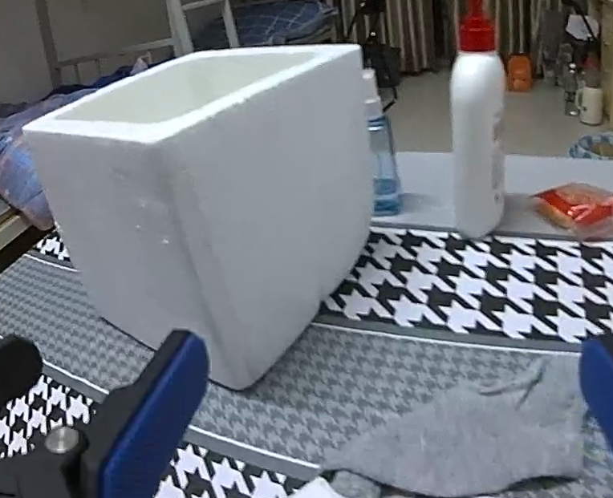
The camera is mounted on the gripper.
Input: ok so the point at (62, 2) and the point at (249, 410), which one is further away from the camera in this shot
Output: the point at (62, 2)
Input: What's the spatial distance between the point at (359, 147) and the point at (62, 2)?
Output: around 110.8 inches
Input: How far into the scene is the point at (610, 287), counting from the camera?
Output: around 11.7 inches
Input: What depth does the camera see the point at (174, 184) at?
Output: around 8.4 inches
Input: Estimate the distance that separates the point at (602, 257) and the point at (610, 287).
Output: around 1.4 inches
